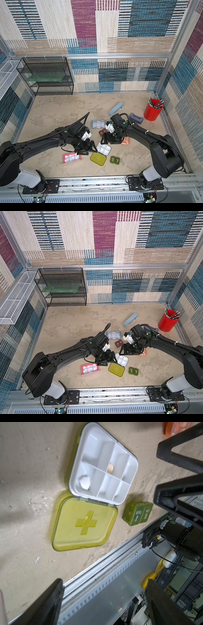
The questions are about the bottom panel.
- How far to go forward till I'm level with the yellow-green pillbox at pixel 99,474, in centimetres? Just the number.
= 7.7
